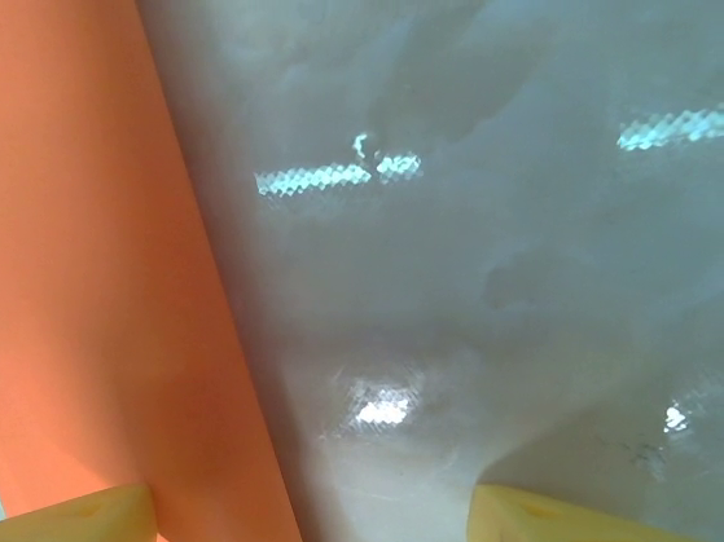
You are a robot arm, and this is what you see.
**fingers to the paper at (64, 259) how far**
I'd put it at 62 millimetres.

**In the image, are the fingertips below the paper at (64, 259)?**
Yes.

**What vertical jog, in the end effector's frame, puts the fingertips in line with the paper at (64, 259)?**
Shift 44 millimetres up.

